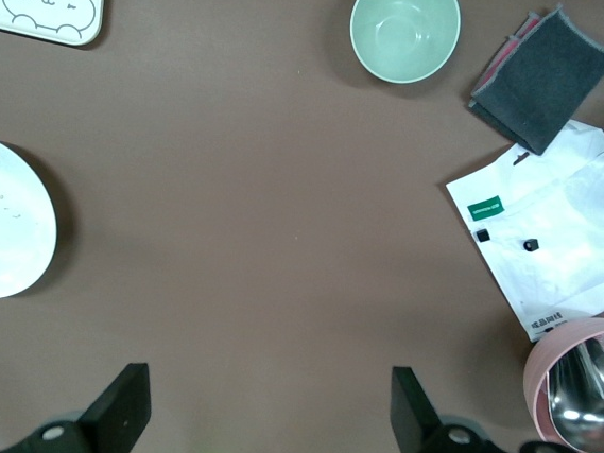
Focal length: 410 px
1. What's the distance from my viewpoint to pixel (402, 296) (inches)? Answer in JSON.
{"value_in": 22.7}
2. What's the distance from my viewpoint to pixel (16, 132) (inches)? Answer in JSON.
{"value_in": 21.3}
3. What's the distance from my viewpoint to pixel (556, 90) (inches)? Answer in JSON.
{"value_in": 19.6}
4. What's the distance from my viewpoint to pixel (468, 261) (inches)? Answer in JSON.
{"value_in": 22.2}
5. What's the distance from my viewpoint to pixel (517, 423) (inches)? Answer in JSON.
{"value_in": 24.3}
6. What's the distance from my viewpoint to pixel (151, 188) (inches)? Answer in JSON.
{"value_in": 21.8}
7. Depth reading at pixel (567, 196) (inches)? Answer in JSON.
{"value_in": 21.1}
